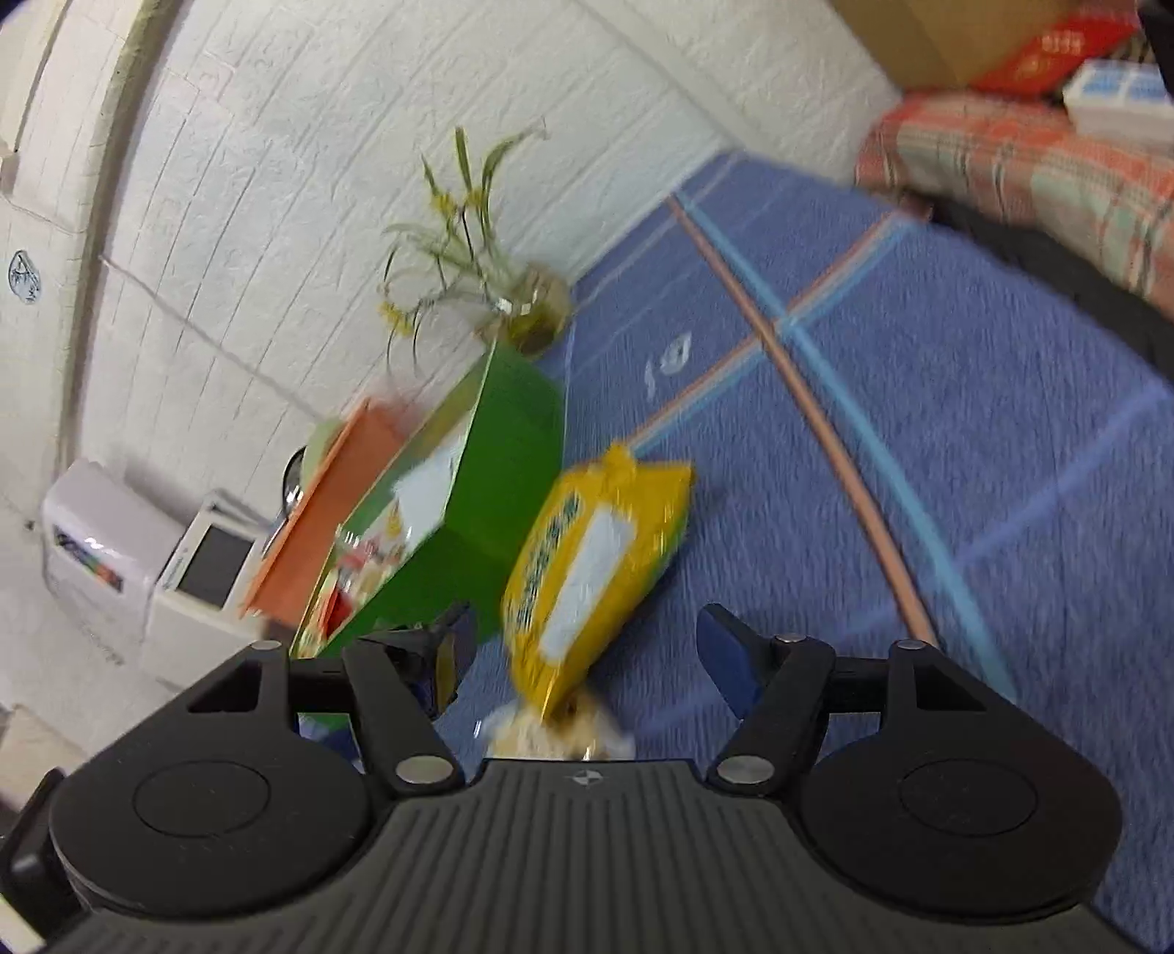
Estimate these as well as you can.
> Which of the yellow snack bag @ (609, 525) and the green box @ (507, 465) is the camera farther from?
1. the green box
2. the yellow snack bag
1
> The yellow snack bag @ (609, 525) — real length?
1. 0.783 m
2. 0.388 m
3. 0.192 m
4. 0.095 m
4
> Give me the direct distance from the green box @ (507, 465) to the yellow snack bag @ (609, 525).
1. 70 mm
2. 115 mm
2
